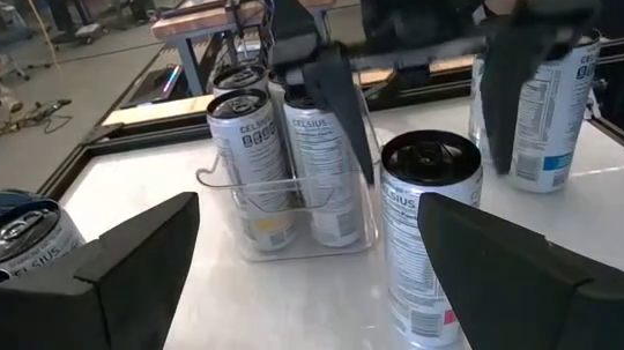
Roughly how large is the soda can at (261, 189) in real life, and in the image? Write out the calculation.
Real size ~ 16.0 cm
Endpoints: (233, 91), (278, 249)
Size in the image = sqrt((278 - 233)**2 + (249 - 91)**2) = 164 px
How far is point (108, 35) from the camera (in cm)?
508.4
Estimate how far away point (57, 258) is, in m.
0.224
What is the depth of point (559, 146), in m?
0.346
